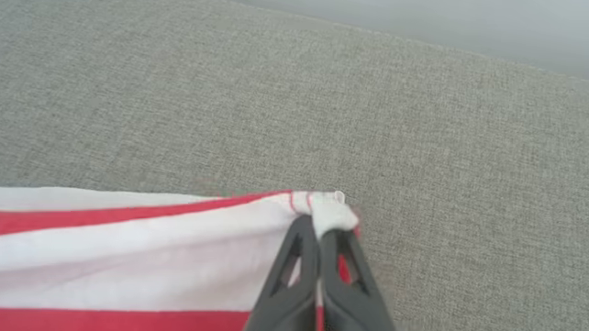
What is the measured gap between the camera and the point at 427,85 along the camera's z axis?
23.8 cm

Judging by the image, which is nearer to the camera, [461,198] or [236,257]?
[236,257]

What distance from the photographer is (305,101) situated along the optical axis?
9.14 inches

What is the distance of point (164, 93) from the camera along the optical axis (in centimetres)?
23.9

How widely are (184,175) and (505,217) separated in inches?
5.76

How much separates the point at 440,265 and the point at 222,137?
11.8 cm

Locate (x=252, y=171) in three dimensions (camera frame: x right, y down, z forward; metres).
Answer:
(-0.019, 0.003, 0.209)

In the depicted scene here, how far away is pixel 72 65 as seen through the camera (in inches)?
9.99

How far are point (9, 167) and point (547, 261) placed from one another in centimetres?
24.4

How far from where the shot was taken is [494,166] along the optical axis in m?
0.205

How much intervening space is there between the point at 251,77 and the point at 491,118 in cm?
12.6

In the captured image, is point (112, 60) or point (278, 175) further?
point (112, 60)

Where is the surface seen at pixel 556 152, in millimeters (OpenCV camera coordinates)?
(128, -7, 208)

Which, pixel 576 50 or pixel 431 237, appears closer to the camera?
pixel 431 237

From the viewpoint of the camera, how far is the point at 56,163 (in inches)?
8.52

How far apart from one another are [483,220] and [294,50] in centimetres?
13.7

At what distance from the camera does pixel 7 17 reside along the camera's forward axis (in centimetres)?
27.7

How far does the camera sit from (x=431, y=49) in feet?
0.853

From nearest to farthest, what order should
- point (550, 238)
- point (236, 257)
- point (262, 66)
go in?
point (236, 257)
point (550, 238)
point (262, 66)

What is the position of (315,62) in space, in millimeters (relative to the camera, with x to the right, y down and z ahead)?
(12, -55, 248)

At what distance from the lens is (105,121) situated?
0.754 ft

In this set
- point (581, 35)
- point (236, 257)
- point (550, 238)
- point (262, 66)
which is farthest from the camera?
point (581, 35)
